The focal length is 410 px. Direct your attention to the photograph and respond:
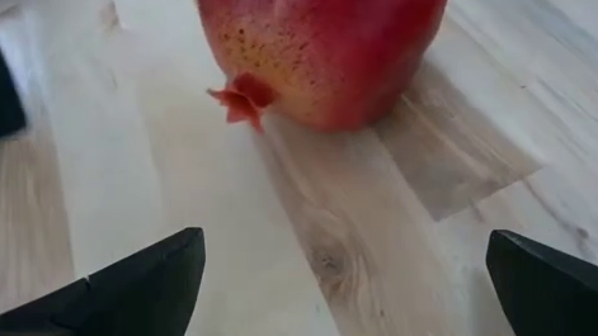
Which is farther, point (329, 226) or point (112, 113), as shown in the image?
point (112, 113)

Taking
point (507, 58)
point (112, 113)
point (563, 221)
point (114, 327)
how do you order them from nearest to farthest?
point (114, 327) < point (563, 221) < point (507, 58) < point (112, 113)

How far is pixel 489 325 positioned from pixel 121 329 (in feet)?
0.32

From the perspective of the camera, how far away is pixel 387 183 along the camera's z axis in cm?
14.4

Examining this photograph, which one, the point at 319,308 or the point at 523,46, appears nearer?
the point at 319,308

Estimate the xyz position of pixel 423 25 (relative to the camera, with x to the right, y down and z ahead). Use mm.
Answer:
(36, -41, 119)

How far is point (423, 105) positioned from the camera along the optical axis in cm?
15.5

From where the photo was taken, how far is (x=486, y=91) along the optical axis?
15.1 centimetres

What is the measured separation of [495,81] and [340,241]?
0.08 metres

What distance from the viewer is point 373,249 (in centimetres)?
13.5

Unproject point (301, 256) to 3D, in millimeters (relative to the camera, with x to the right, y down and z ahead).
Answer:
(1, 30, 141)

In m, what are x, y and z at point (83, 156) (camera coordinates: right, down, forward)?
(-0.100, -0.005, 0.193)

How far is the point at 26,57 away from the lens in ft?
0.80

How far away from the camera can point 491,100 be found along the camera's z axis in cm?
14.8

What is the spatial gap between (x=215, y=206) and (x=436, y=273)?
0.08m

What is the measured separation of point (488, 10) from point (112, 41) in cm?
19.0

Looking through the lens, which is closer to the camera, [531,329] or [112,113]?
[531,329]

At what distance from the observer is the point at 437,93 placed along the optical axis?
15.6cm

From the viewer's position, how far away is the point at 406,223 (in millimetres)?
136

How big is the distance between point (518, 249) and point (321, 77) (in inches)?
2.71

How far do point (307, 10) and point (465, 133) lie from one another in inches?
2.86

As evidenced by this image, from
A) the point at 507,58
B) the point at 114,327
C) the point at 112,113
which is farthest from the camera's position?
the point at 112,113

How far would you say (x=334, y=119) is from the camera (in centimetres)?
13.6
